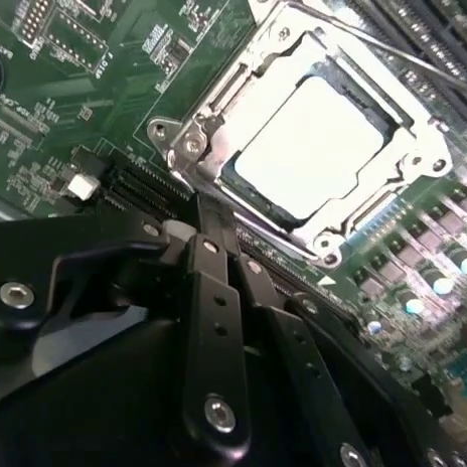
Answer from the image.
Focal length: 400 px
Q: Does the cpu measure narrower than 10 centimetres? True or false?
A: True
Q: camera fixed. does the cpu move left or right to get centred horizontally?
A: Left
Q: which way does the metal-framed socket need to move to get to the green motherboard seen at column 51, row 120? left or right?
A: Left
